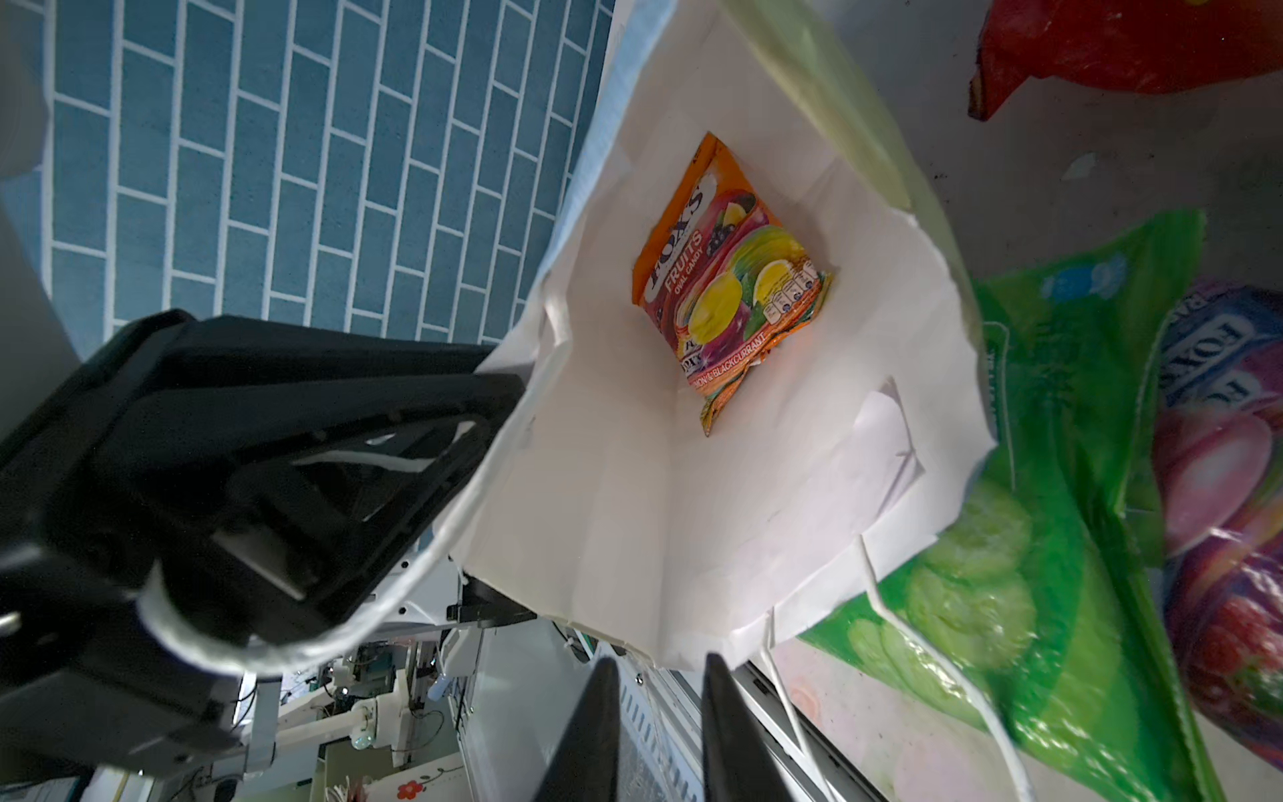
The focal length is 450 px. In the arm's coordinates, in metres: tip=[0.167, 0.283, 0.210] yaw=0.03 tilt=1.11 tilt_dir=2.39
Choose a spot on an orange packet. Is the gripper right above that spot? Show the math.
Orange packet: at (728, 291)
Where the gripper would land: (926, 613)
Error right in the picture ~ -0.084 m
Error up in the picture ~ 0.150 m
Picture right, in the arm's axes = (cos(yaw), sin(yaw)) = (cos(0.03), sin(0.03)) = (1.000, 0.030)
Picture up, in the arm's axes = (-sin(yaw), cos(yaw)) = (-0.030, 1.000)
Move = error right * picture right + error up * picture up = -0.084 * (1.000, 0.030) + 0.150 * (-0.030, 1.000) = (-0.089, 0.147) m
Target = tip + move = (0.167, 0.283) + (-0.089, 0.147) = (0.078, 0.430) m
Length of the move = sqrt((-0.089)**2 + 0.147**2) = 0.172 m
Lined up (within 0.02 m)? 0.172 >= 0.02, so no
